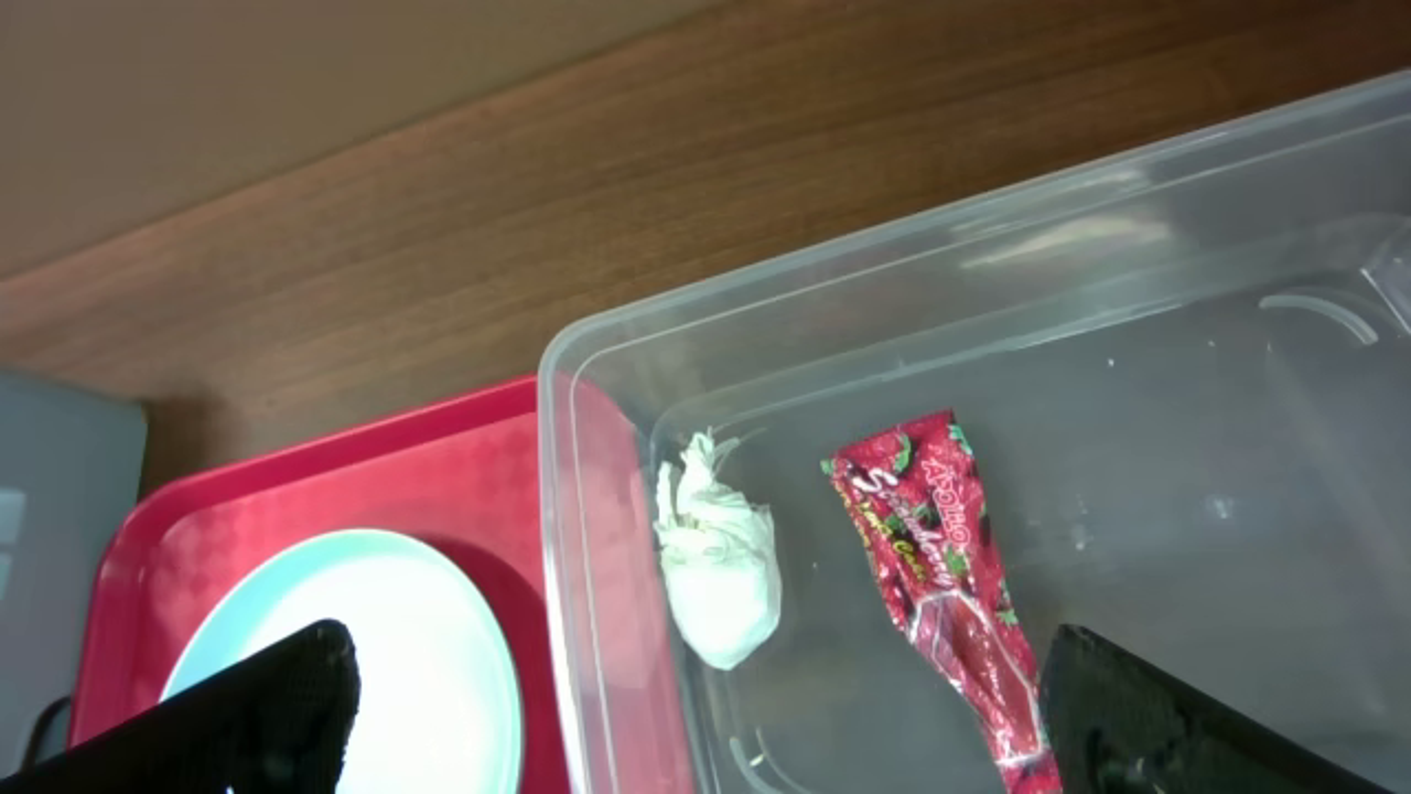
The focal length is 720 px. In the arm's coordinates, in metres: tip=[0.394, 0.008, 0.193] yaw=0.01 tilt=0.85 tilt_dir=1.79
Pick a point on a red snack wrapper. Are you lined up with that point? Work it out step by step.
Red snack wrapper: at (905, 475)
Where the gripper would land if lowered straight down: (819, 681)
Error right in the picture ≈ 0.039 m
Error up in the picture ≈ 0.076 m
Picture right, in the arm's axes = (cos(yaw), sin(yaw)) = (cos(0.01), sin(0.01)) = (1.000, 0.010)
Picture up, in the arm's axes = (-sin(yaw), cos(yaw)) = (-0.010, 1.000)
Move = error right × picture right + error up × picture up = 0.039 × (1.000, 0.010) + 0.076 × (-0.010, 1.000) = (0.038, 0.076) m
Goal = tip + move = (0.394, 0.008) + (0.038, 0.076) = (0.432, 0.084) m
Length of the move = √(0.038² + 0.076²) = 0.085 m
Lined up (within 0.02 m)? 0.085 ≥ 0.02, so no
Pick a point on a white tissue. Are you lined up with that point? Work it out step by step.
White tissue: at (713, 528)
Where the gripper would land if lowered straight down: (819, 681)
Error right in the picture ≈ -0.034 m
Error up in the picture ≈ 0.054 m
Picture right, in the arm's axes = (cos(yaw), sin(yaw)) = (cos(0.01), sin(0.01)) = (1.000, 0.010)
Picture up, in the arm's axes = (-sin(yaw), cos(yaw)) = (-0.010, 1.000)
Move = error right × picture right + error up × picture up = -0.034 × (1.000, 0.010) + 0.054 × (-0.010, 1.000) = (-0.035, 0.054) m
Goal = tip + move = (0.394, 0.008) + (-0.035, 0.054) = (0.359, 0.062) m
Length of the move = √((-0.035)² + 0.054²) = 0.064 m
Lined up (within 0.02 m)? 0.064 ≥ 0.02, so no
